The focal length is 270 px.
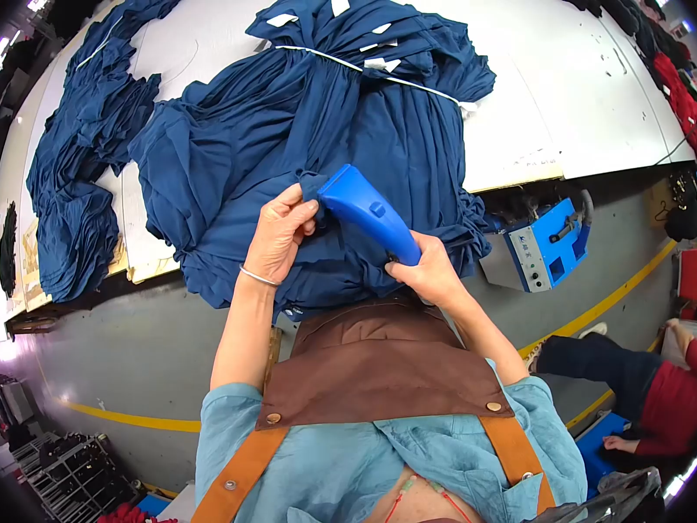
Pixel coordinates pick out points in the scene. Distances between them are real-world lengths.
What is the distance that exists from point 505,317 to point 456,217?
141.2cm

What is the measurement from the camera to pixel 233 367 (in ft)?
1.045

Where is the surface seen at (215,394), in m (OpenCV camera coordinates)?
(-0.176, 0.179, 0.294)

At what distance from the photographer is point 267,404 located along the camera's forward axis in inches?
9.20

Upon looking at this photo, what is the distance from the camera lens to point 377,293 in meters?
0.515

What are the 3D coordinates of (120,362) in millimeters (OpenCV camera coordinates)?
(-1857, 852, 1478)

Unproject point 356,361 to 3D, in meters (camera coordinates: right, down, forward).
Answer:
(0.008, 0.099, 0.254)

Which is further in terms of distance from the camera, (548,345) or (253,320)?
(548,345)

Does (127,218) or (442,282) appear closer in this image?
(442,282)

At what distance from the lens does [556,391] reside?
1.265m

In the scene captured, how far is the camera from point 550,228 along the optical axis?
30.79 inches

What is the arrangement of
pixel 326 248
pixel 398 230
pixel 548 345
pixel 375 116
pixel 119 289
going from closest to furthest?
pixel 398 230, pixel 326 248, pixel 375 116, pixel 548 345, pixel 119 289

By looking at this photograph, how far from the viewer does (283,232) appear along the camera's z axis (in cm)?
29.9

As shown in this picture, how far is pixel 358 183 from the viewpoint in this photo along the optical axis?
0.982 ft

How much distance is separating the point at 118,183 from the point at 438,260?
0.842 m

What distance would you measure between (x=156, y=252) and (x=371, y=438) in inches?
25.33

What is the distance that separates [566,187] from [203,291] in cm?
127.8

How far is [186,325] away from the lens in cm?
136.4

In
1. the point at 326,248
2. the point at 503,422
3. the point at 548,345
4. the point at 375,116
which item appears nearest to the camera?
the point at 503,422

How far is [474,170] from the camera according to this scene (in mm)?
518

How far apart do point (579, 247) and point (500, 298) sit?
668mm

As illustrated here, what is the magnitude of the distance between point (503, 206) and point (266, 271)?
1.070 metres

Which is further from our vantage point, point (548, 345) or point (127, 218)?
point (548, 345)
